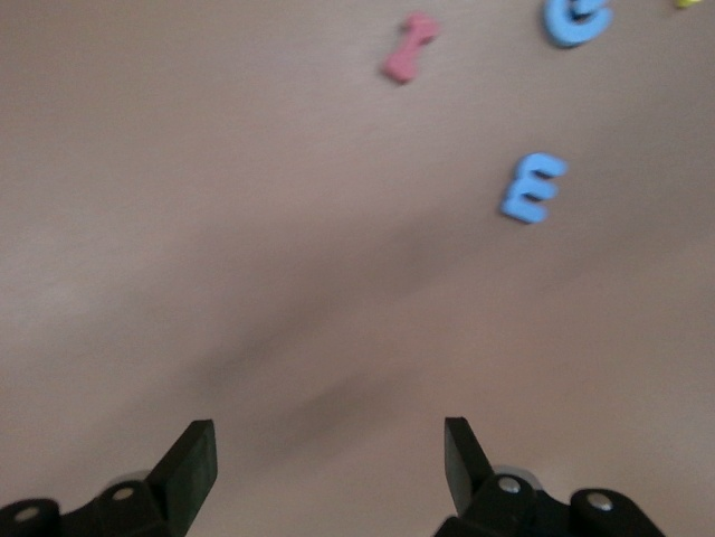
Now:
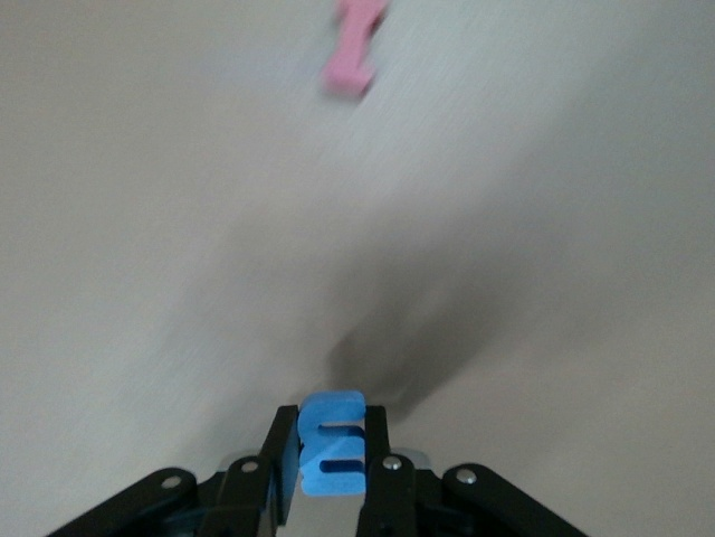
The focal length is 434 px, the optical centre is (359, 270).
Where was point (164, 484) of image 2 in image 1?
on the gripper
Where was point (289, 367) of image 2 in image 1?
[351, 229]
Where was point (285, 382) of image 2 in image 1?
[344, 239]
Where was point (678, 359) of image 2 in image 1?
[587, 293]
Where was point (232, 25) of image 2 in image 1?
out of view
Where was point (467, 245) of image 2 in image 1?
[491, 182]
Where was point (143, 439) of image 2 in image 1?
[224, 253]
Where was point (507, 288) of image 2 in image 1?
[506, 218]
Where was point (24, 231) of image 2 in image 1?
[192, 71]
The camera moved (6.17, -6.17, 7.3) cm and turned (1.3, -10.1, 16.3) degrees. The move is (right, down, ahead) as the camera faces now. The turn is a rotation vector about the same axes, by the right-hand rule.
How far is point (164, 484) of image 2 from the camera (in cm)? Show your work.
In image 1: it moves with the camera, so can't triangulate
Depth by eye ≈ 10.6 cm
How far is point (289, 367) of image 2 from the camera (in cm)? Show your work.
In image 1: (351, 229)
Lens distortion: small
With the camera's turn undone = (351, 229) rotated by (-1.3, 10.1, -16.3) degrees = (417, 231)
Disparity in y = 231 − 367 = -136 px
Pixels from centre = 231 − 270 = -39 px
Depth = (focal length × move down − pixels from centre × move ahead) ÷ disparity = (434 × (-6.17) − (-39) × 7.3) ÷ (-136) = (-2677.78 − (-284.7)) ÷ (-136) = -2393.08 ÷ (-136) = 17.6 cm
